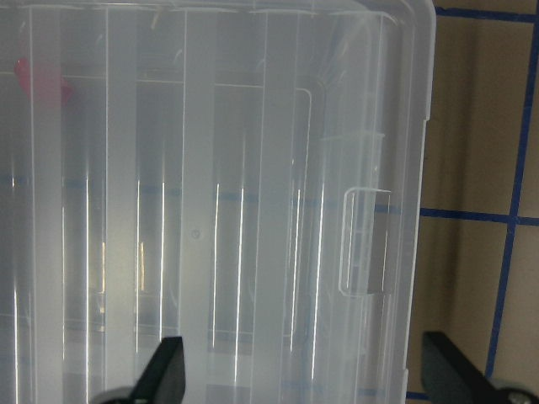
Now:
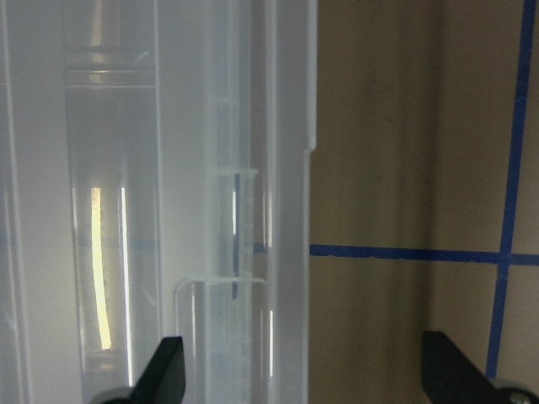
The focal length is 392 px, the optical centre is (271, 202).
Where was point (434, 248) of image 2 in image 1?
[463, 210]
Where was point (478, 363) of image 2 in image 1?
[491, 295]
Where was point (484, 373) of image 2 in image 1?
[495, 303]
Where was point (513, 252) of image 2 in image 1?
[518, 215]
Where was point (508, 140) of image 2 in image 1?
[517, 136]
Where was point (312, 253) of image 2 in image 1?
[376, 210]
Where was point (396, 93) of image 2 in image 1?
[441, 100]
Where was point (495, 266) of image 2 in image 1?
[506, 225]
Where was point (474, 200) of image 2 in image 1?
[492, 177]
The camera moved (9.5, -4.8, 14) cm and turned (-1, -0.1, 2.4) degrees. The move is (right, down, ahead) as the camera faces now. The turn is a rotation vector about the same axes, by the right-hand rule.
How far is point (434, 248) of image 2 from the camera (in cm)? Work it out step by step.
Same point in image 1: (463, 210)
Lens distortion: small
Corrected for the turn = (463, 210) rotated by (1, 0.1, -2.4) degrees = (464, 195)
Disparity in y = 195 - 248 = -53 px
Pixels from centre = 195 - 202 = -7 px
Depth = (focal length * move down - pixels from centre * move ahead) / disparity = (392 * (-4.8) - (-7) * 14) / (-53) = (-1881.6 - (-98)) / (-53) = -1783.6 / (-53) = 33.7 cm
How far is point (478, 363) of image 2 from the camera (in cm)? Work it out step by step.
Same point in image 1: (491, 295)
Lens distortion: small
Corrected for the turn = (491, 295) rotated by (1, 0.1, -2.4) degrees = (495, 279)
Disparity in y = 279 - 363 = -84 px
Pixels from centre = 279 - 202 = 77 px
Depth = (focal length * move down - pixels from centre * move ahead) / disparity = (392 * (-4.8) - 77 * 14) / (-84) = (-1881.6 - 1078) / (-84) = -2959.6 / (-84) = 35.2 cm
